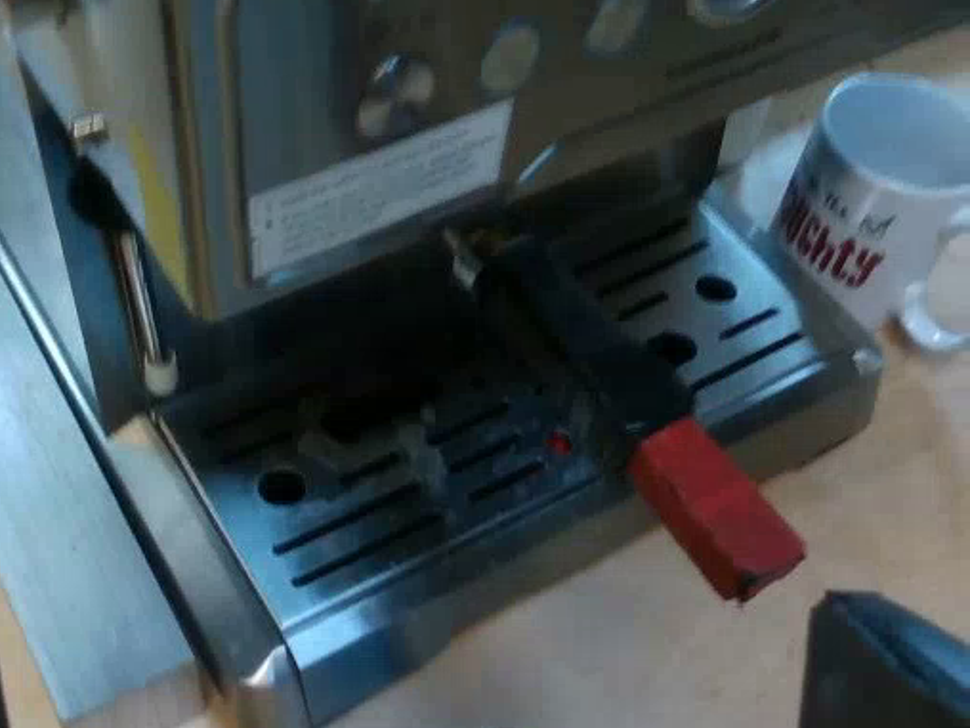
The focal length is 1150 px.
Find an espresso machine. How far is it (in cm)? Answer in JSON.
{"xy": [289, 153], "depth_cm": 24.7}
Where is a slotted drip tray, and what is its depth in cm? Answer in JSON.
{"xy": [344, 469], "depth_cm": 45.9}
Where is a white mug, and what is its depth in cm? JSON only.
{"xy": [875, 207], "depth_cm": 52.5}
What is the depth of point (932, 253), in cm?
54.4
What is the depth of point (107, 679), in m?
0.411
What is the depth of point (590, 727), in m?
0.463
